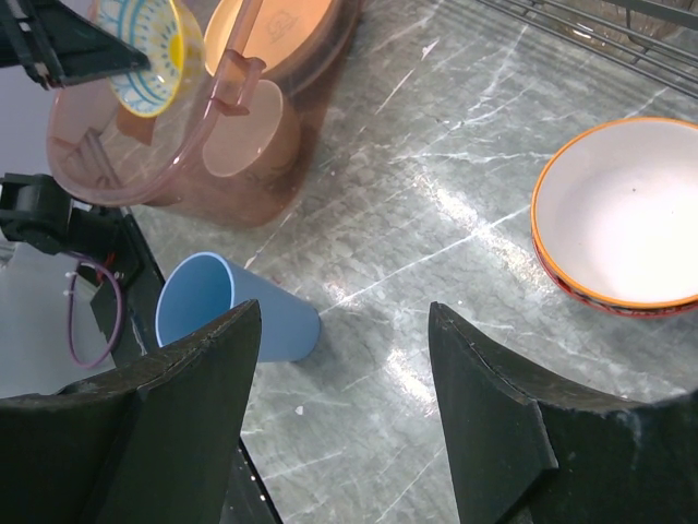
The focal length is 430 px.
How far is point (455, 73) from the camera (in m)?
0.420
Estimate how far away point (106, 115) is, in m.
0.548
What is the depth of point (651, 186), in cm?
27.4
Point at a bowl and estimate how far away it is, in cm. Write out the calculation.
Pixel: (614, 207)
Endpoints: (614, 121), (614, 312)
Span in the image = 312 - 121 = 191 px
Physical span ~ 11.3 cm
Distance from the camera = focal length * physical span / span in the image = 430 * 11.3 / 191 = 25.4 cm
